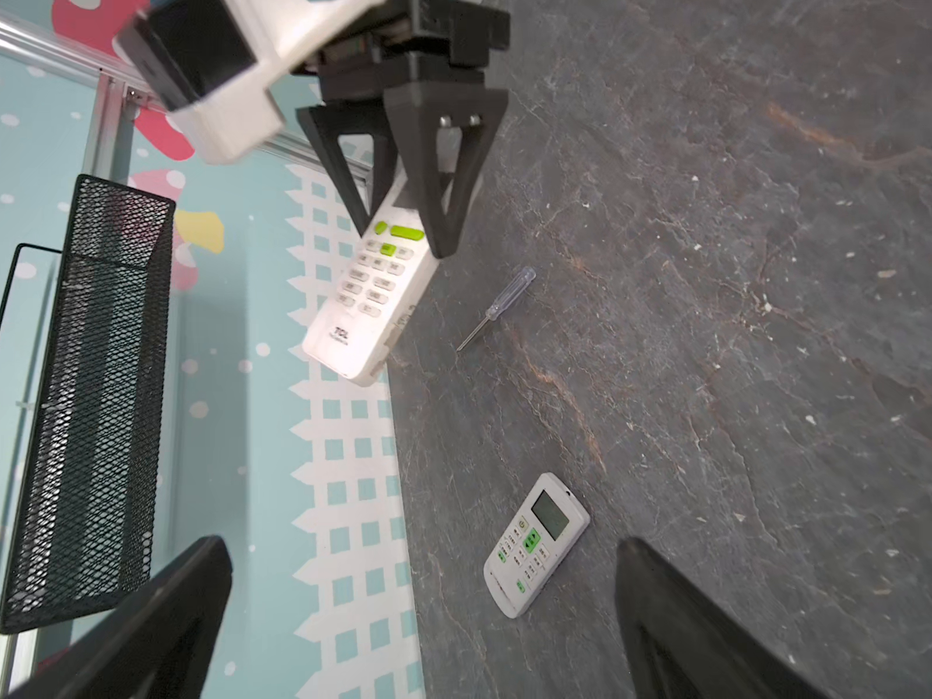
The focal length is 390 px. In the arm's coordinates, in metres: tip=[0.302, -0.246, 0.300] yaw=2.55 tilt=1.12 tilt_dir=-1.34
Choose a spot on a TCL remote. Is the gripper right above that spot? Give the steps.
TCL remote: at (366, 303)
Going straight down, the gripper lands at: (784, 470)
Gap right in the picture ≈ -0.105 m
Gap up in the picture ≈ 0.091 m
Picture right, in the arm's axes = (cos(yaw), sin(yaw)) = (cos(2.55), sin(2.55)) = (-0.830, 0.558)
Picture up, in the arm's axes = (-sin(yaw), cos(yaw)) = (-0.558, -0.830)
Move = gap right · picture right + gap up · picture up = -0.105 · (-0.830, 0.558) + 0.091 · (-0.558, -0.830) = (0.036, -0.134) m
New position = tip + move = (0.302, -0.246) + (0.036, -0.134) = (0.338, -0.380) m
Length of the move = √(0.036² + (-0.134)²) = 0.139 m
Lined up (within 0.02 m)? 0.139 ≥ 0.02, so no
